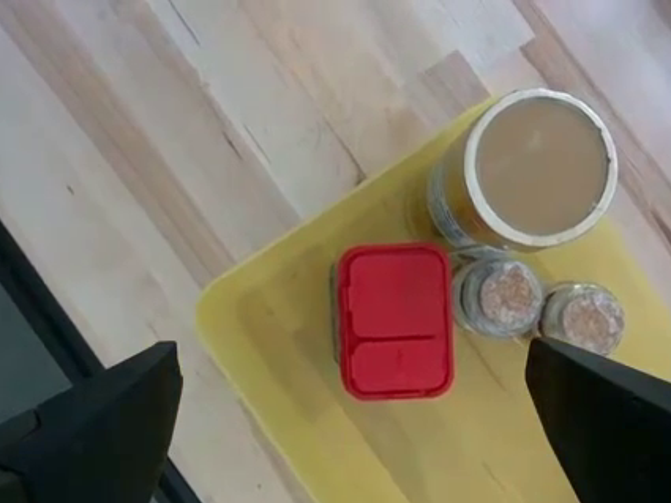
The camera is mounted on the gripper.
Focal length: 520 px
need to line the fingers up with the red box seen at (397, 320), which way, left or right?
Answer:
right
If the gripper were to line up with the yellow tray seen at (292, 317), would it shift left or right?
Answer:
left
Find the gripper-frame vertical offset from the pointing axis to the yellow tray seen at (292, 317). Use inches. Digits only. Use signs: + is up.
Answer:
-2.7
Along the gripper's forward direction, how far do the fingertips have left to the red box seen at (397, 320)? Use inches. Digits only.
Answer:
3.9
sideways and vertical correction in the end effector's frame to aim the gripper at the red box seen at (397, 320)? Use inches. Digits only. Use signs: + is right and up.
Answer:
[0.9, -1.4]
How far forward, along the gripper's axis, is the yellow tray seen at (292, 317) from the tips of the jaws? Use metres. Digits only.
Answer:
0.174
